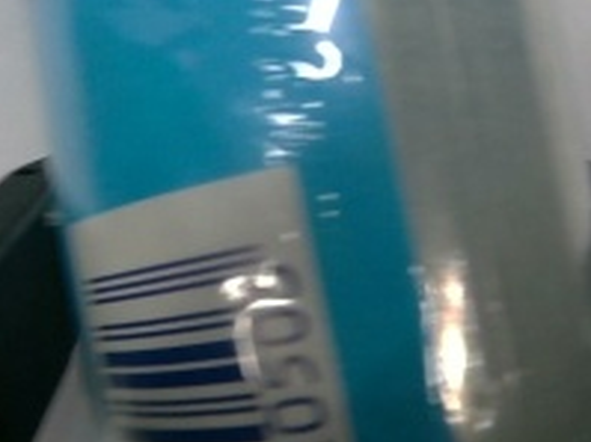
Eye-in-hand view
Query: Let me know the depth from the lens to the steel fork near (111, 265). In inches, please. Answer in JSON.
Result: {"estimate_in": null}
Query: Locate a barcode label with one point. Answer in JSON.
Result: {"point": [221, 357]}
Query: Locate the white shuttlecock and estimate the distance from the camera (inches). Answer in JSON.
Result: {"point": null, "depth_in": null}
